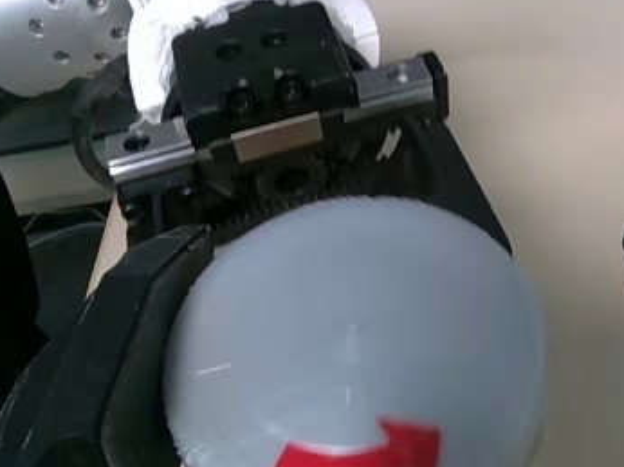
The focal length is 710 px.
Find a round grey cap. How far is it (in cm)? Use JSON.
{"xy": [357, 356], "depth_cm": 9.0}
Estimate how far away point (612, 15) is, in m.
0.41
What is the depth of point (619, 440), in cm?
23.5
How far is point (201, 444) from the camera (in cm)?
8.6
